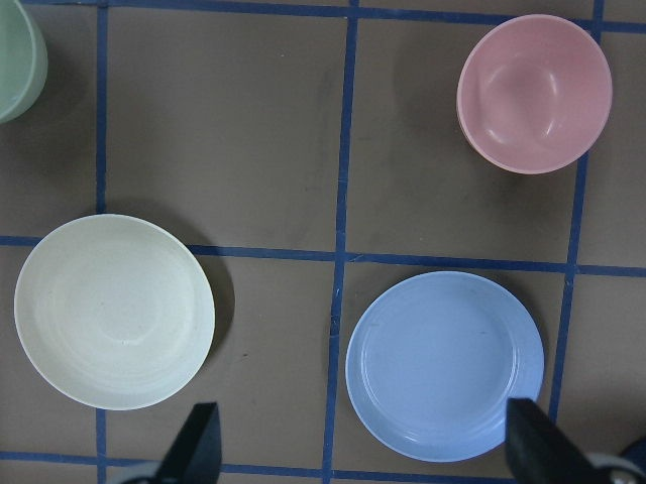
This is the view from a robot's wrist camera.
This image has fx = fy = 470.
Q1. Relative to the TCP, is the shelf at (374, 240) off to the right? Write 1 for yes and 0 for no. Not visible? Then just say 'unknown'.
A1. unknown

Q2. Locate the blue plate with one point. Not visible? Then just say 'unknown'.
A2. (443, 364)

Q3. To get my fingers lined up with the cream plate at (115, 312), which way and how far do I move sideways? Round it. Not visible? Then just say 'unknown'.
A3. 0.23 m to the left

